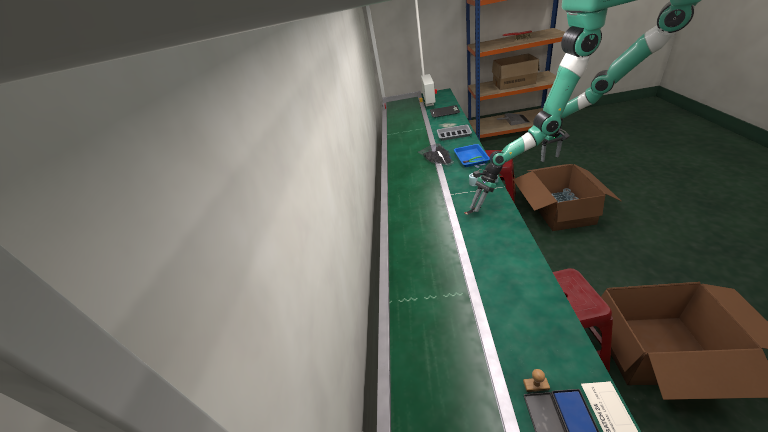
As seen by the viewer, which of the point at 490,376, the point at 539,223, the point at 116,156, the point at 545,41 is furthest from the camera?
the point at 545,41

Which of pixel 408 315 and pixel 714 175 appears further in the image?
pixel 714 175

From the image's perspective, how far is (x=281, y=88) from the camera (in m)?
0.759

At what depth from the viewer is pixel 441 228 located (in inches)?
58.37

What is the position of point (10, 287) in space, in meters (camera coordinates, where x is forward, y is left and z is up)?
(0.127, 0.148, -0.028)

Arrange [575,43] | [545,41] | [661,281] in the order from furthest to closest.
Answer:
1. [545,41]
2. [661,281]
3. [575,43]

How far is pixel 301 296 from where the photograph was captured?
704mm

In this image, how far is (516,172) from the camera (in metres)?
3.054

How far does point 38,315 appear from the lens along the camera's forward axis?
5.29 inches

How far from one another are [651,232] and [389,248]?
6.428 ft

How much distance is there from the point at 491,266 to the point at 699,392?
3.127 feet

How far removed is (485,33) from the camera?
340.8cm

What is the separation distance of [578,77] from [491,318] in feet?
3.099

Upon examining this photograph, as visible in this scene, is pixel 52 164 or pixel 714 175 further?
pixel 714 175

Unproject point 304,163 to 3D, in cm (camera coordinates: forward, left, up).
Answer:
(84.7, 21.0, 13.9)

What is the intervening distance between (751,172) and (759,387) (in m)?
2.134

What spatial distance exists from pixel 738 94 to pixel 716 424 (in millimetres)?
3052

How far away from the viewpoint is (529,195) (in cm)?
237.9

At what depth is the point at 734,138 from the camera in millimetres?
2865

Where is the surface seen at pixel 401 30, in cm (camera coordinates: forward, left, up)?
(339.3, -18.5, 196.3)

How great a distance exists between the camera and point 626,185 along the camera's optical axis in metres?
2.625

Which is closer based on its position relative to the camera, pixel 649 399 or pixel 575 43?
pixel 575 43

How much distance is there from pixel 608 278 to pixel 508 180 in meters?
0.892
